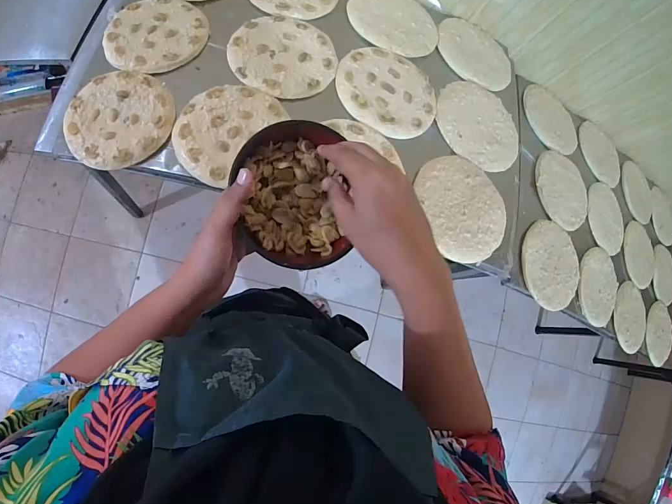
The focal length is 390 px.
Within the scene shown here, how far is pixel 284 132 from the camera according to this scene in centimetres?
39.0

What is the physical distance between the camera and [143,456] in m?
0.16

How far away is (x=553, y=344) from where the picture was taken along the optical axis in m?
1.62

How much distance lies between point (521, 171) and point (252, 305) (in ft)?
2.39

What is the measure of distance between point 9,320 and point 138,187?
720mm

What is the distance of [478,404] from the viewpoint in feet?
1.13

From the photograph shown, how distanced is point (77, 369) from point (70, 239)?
3.818 feet

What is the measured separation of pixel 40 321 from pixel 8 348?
7.36 inches

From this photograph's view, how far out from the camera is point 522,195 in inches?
33.69

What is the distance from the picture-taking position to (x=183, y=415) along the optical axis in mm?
193

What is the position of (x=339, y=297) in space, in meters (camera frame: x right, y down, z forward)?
(0.013, 0.163, 1.430)

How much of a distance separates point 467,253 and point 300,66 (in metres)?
0.45

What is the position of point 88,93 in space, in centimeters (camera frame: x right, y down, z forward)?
(-41.1, -30.0, 55.2)

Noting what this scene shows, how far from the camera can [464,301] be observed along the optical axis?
149.1 centimetres

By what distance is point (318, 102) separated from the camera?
2.295 feet

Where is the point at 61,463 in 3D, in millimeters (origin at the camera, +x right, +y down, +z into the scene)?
(-143, 113, 150)

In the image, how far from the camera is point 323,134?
392mm
